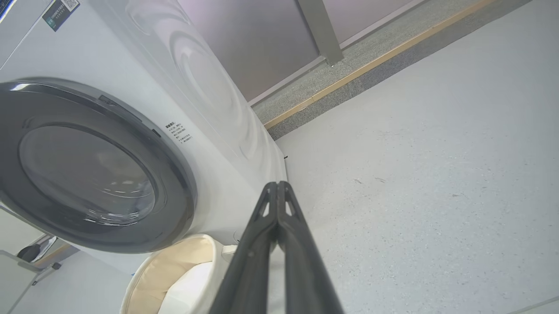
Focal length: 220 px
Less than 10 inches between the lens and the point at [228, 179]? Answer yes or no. No
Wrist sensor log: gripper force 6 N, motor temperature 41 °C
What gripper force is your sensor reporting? 6 N
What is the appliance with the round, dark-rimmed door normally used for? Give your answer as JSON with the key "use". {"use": "washing clothes"}
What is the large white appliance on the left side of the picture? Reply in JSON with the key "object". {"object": "washing machine"}
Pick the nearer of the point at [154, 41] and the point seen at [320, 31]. The point at [154, 41]
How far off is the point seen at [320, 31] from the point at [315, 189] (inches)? 33.6 inches
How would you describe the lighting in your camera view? Bright and slightly washed out
